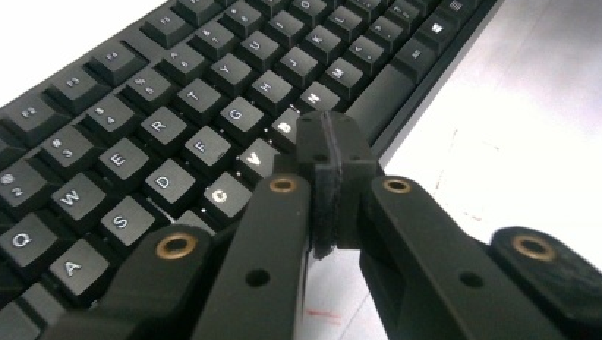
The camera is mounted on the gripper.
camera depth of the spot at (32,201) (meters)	0.107
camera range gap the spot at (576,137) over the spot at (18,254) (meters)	0.066
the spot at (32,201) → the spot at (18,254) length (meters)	0.018
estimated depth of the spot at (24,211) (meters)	0.107
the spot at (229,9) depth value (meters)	0.150
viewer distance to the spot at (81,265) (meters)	0.100
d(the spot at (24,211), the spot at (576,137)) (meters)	0.247
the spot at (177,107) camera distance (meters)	0.131
